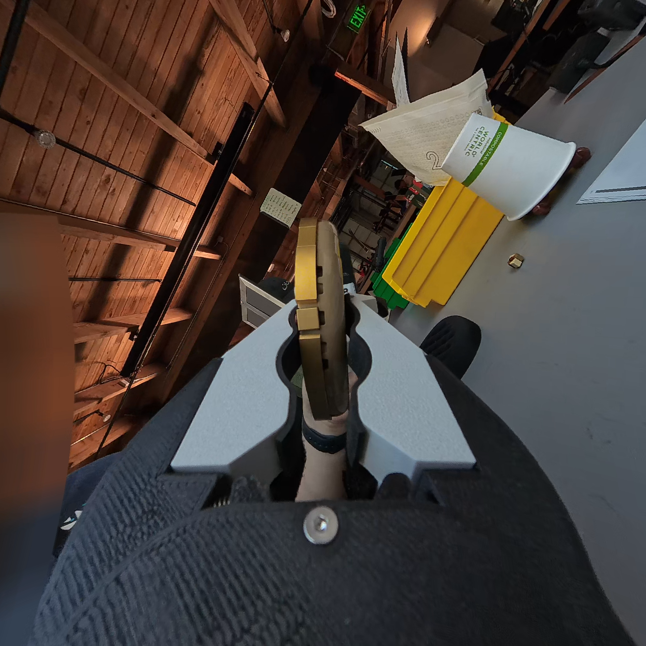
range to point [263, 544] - 4.8cm
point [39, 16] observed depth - 169.9cm
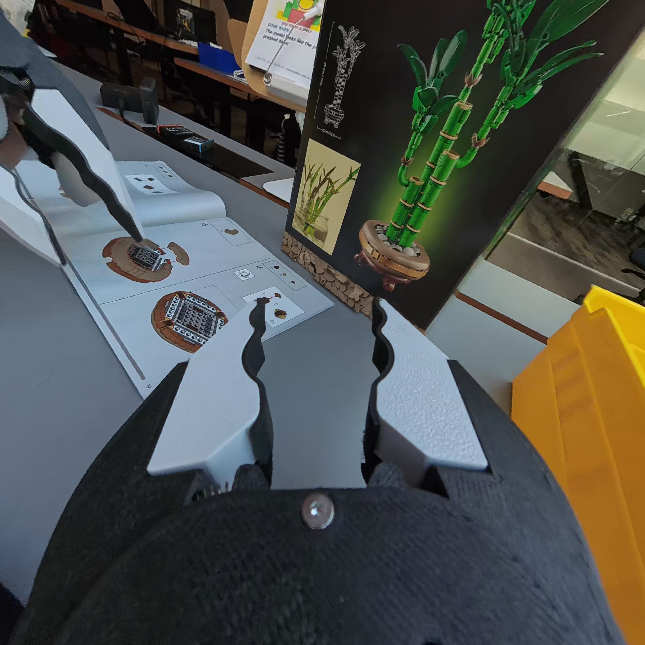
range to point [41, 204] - 25.9cm
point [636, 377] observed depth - 12.7cm
